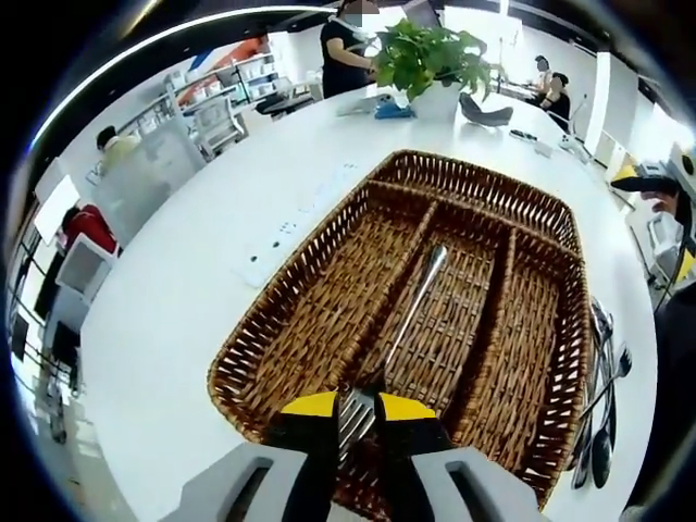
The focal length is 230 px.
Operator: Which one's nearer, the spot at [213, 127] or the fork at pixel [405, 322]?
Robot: the fork at pixel [405, 322]
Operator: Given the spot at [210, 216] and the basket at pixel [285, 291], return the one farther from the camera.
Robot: the spot at [210, 216]
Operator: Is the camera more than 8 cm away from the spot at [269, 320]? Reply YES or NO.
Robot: YES
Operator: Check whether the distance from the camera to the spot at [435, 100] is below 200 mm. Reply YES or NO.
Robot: NO
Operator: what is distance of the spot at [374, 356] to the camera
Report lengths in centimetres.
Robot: 17.5 cm
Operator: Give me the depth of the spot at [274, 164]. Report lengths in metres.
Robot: 0.430 m
